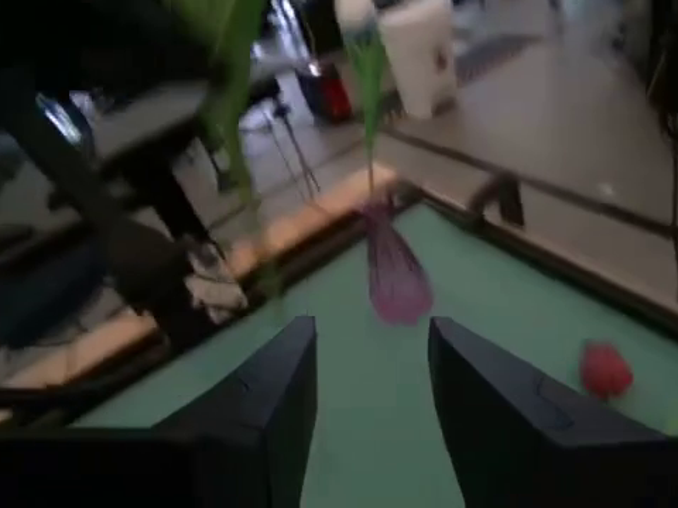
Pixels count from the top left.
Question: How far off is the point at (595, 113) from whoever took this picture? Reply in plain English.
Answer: Along the camera's viewing axis, the point at (595, 113) is 2.37 metres out.

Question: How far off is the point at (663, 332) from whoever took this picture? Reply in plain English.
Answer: Along the camera's viewing axis, the point at (663, 332) is 0.40 metres out.

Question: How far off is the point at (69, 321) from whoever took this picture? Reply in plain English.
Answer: Along the camera's viewing axis, the point at (69, 321) is 1.46 metres out.

